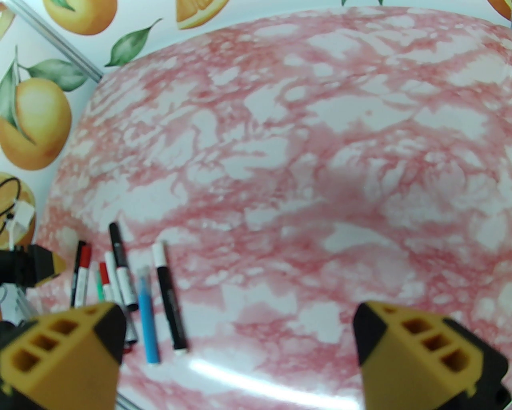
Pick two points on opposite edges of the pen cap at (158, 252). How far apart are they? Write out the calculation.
True span: about 3.2 cm
Opposite edges: (157, 241), (160, 267)
Span in pixels = sqrt((160 - 157)^2 + (267 - 241)^2) = 26 px
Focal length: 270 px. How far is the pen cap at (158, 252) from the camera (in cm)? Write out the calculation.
Distance = focal length * true span / span in pixels = 270 * 3.2 / 26 = 33.2 cm
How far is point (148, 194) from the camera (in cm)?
38.0
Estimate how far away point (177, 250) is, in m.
0.32
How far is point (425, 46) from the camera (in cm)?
27.0
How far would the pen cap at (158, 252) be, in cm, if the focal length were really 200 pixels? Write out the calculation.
Distance = focal length * true span / span in pixels = 200 * 3.2 / 26 = 24.6 cm
